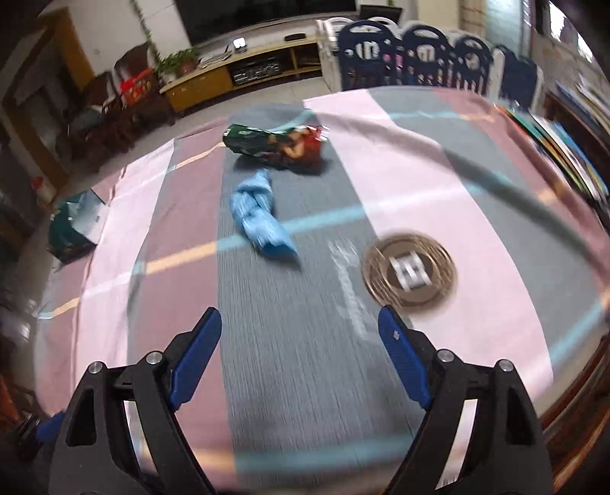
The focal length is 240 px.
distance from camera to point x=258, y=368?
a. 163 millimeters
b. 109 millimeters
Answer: a
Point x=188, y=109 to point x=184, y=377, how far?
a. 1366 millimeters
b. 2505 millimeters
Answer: b
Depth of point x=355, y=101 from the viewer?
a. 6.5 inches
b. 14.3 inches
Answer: b
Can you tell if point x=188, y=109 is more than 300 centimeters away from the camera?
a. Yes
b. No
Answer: b
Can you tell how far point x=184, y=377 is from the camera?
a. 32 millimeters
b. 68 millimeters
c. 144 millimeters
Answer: b
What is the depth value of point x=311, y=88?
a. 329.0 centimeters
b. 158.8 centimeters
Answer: b
